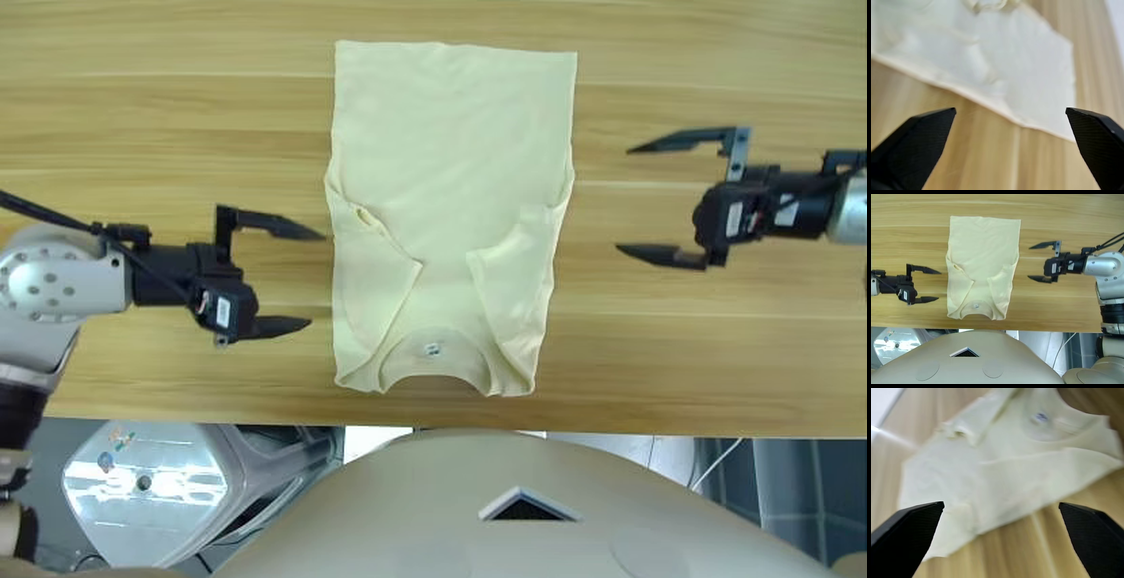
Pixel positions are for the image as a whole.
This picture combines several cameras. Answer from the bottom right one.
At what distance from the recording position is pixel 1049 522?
5.74 inches

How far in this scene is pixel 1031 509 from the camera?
0.513 ft

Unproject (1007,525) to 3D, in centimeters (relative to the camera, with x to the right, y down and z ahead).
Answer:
(1.1, 5.0, 17.3)

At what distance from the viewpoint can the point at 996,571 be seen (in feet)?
0.544

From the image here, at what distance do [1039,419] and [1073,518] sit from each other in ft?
0.529

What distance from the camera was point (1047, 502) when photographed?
0.151 meters

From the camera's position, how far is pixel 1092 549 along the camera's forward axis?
62 mm

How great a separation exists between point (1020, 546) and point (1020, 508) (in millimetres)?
50

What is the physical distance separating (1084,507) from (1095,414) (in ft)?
0.456

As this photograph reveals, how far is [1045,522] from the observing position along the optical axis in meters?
0.148

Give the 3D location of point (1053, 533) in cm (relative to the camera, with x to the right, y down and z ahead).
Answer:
(6.3, 5.0, 14.1)

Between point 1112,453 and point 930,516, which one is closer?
point 930,516

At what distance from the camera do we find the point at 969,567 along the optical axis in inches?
7.39

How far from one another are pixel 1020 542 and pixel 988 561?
0.058 metres

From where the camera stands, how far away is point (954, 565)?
8.01 inches

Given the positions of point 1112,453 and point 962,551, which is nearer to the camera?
point 1112,453

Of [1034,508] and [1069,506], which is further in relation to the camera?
[1034,508]
